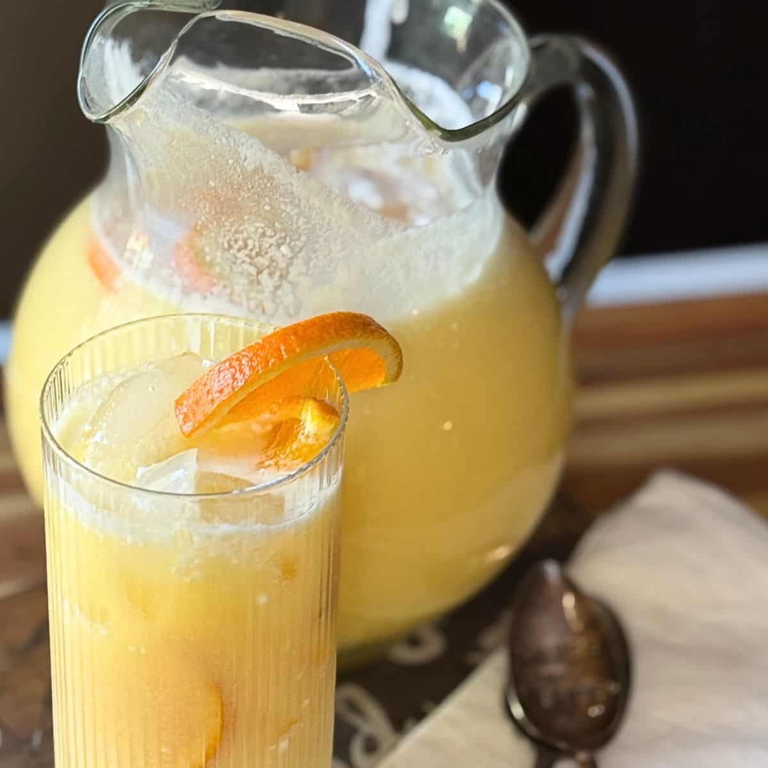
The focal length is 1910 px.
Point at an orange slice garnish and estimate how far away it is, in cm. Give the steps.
Location: (293, 364)
Edge pixels: (175, 406), (390, 335)
Span in the image = √((390 − 175)² + (406 − 335)²) = 226 px
Actual span ≈ 5.6 cm
Distance from the camera = focal length × actual span / span in the image = 1910 × 5.6 / 226 = 47.3 cm
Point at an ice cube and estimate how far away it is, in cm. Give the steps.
Location: (141, 418)
Edge pixels: (100, 471), (192, 352)
Span in the image = √((192 − 100)² + (471 − 352)²) = 150 px
Actual span ≈ 3.7 cm
Distance from the camera = focal length × actual span / span in the image = 1910 × 3.7 / 150 = 47.1 cm
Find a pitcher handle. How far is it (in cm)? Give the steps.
Location: (590, 164)
Edge pixels: (569, 320), (585, 41)
Span in the image = √((585 − 569)² + (320 − 41)²) = 279 px
Actual span ≈ 9.3 cm
Distance from the camera = focal length × actual span / span in the image = 1910 × 9.3 / 279 = 63.7 cm
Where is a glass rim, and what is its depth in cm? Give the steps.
Location: (171, 494)
Edge pixels: (40, 406), (337, 443)
Span in the image = √((337 − 40)² + (443 − 406)²) = 299 px
Actual span ≈ 7.3 cm
Distance from the camera = focal length × actual span / span in the image = 1910 × 7.3 / 299 = 46.6 cm
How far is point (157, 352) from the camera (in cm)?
51.0
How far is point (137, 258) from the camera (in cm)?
53.4
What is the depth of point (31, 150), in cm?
84.5
